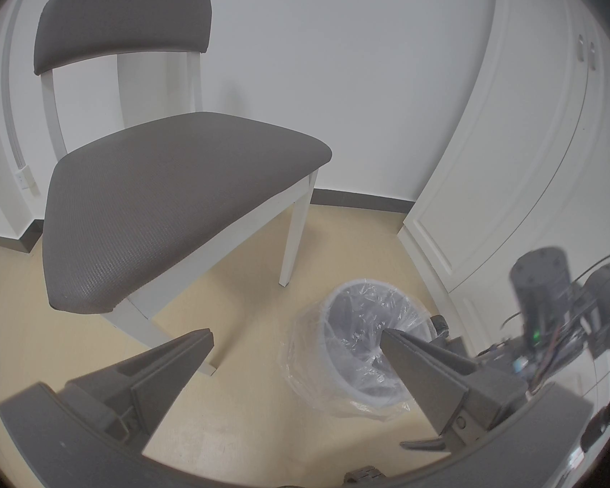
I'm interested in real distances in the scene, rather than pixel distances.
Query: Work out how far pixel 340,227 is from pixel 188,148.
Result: roughly 73.9 centimetres
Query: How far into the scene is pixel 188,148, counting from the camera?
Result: roughly 18.6 centimetres
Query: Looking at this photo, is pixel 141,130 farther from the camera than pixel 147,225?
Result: yep
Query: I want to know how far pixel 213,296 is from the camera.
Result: roughly 50.9 centimetres
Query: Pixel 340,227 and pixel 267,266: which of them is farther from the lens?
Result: pixel 340,227
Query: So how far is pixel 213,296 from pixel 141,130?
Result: roughly 45.9 centimetres
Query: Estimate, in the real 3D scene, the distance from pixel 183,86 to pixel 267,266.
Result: roughly 71.9 centimetres
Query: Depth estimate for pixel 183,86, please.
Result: roughly 44.3 centimetres
